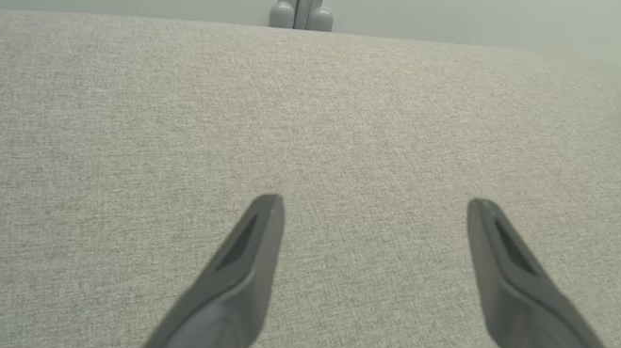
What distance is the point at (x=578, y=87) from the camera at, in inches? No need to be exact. 18
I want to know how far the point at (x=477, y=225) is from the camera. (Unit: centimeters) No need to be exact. 10
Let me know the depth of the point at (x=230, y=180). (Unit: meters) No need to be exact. 0.26
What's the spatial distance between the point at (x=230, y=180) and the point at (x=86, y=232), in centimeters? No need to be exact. 7
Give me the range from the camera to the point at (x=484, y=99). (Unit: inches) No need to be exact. 16
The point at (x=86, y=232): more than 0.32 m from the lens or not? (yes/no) No
